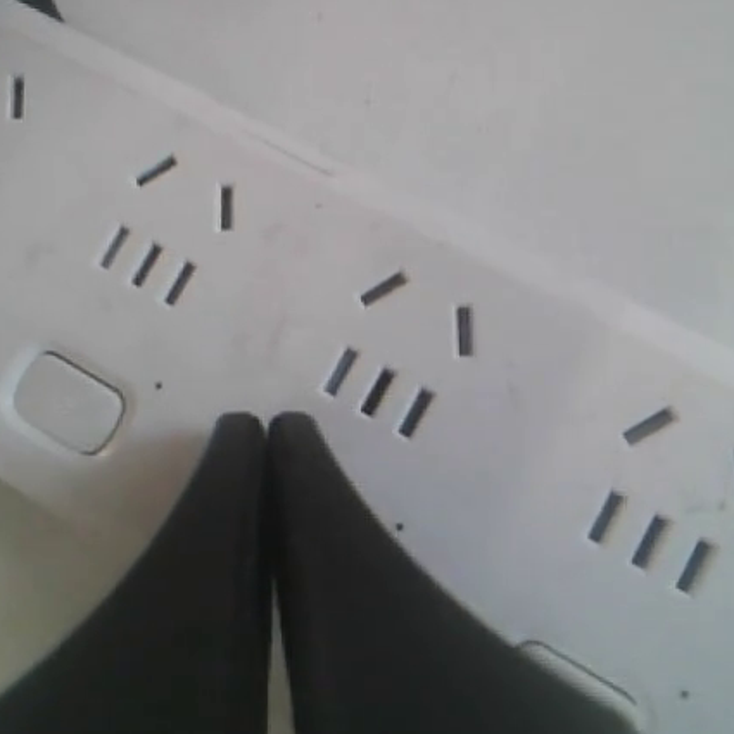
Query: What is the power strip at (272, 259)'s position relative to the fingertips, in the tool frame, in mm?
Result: 4 to the right; 37 up; 14 forward
